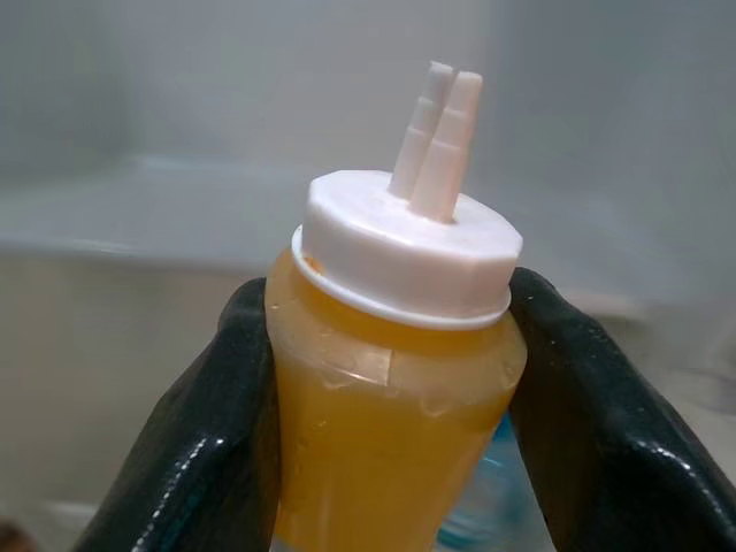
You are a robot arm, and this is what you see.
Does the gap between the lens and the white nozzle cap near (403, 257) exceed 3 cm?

yes

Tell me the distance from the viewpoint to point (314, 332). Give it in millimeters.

64 mm or so.

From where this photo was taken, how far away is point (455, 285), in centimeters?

6.0 cm or so.

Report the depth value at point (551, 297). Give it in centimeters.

Depth: 7.9 cm.

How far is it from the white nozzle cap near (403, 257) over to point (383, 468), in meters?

Around 0.032 m.

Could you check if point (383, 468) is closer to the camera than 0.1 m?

yes

